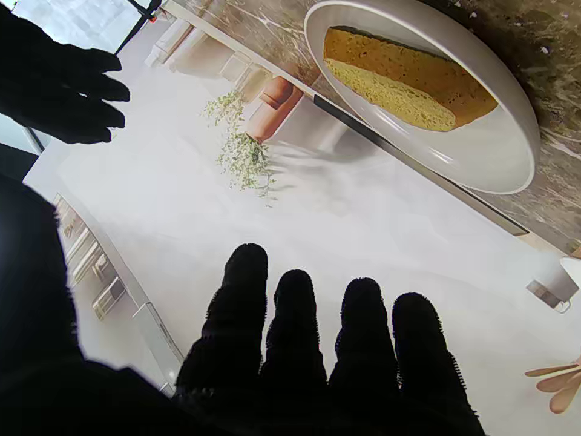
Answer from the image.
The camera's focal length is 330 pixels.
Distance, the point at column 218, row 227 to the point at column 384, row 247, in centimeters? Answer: 37.6 cm
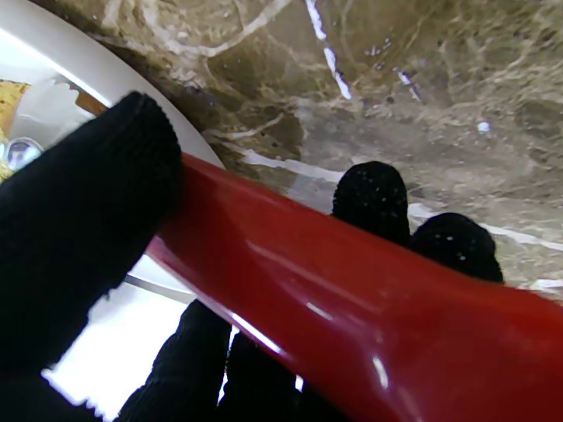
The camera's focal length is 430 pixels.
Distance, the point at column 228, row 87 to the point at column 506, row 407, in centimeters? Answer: 14.1 cm
